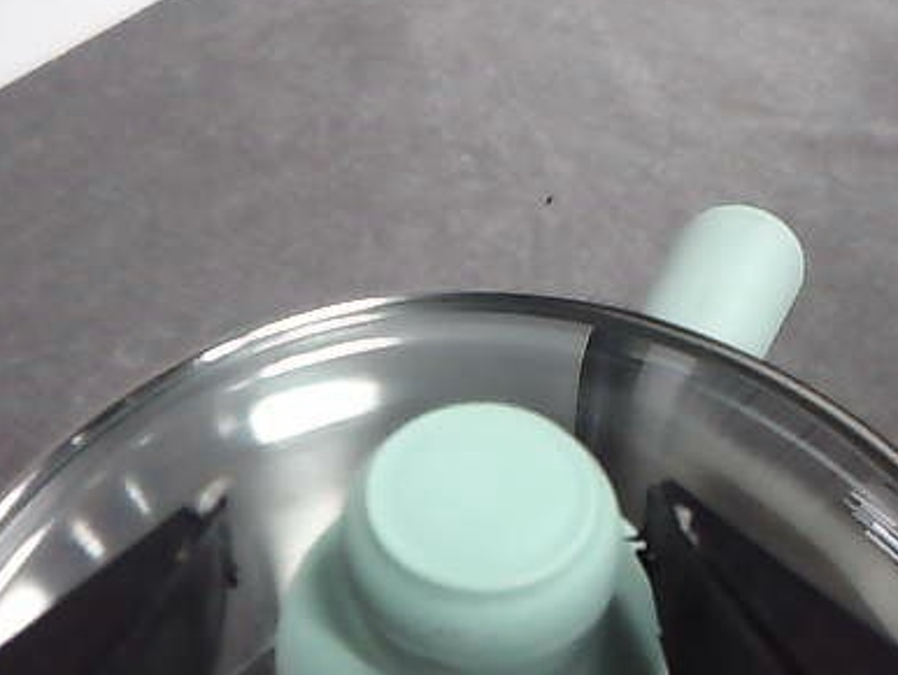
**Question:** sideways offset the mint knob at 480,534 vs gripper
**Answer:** 0.3 cm to the right

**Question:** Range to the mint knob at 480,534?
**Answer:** 11.1 cm

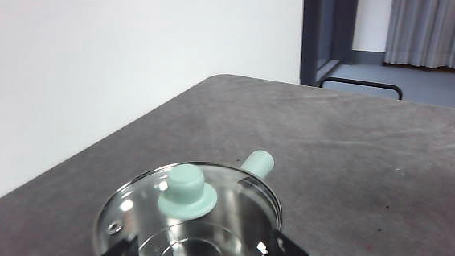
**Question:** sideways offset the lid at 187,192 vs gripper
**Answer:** 1.4 cm to the left

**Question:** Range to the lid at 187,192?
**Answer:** 28.7 cm

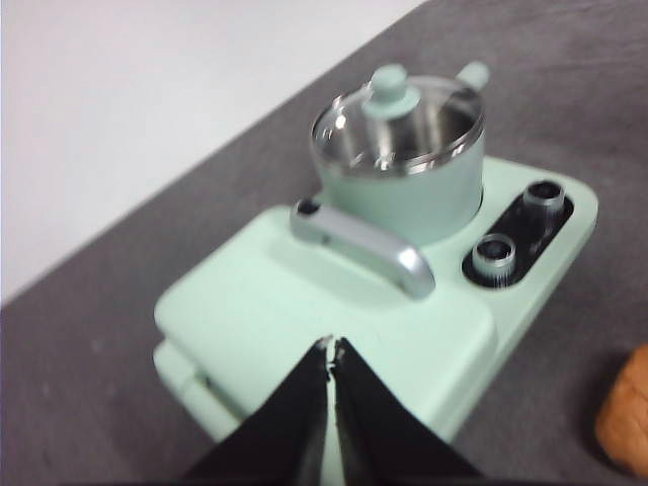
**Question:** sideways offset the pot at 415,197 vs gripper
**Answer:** 6.8 cm to the right

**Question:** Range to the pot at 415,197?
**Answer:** 38.0 cm

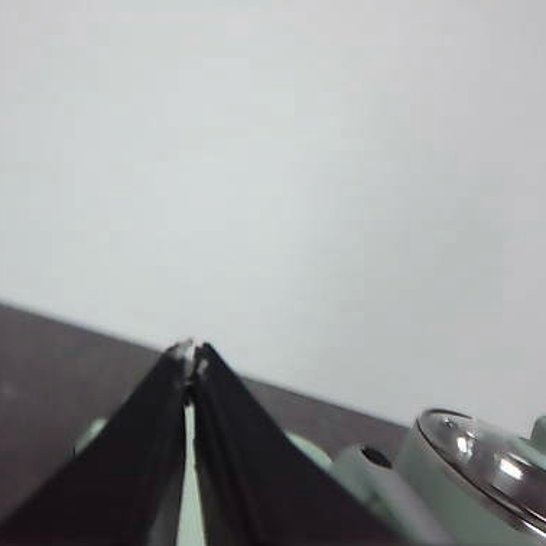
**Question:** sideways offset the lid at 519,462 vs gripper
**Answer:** 21.3 cm to the right

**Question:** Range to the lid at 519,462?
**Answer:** 42.8 cm

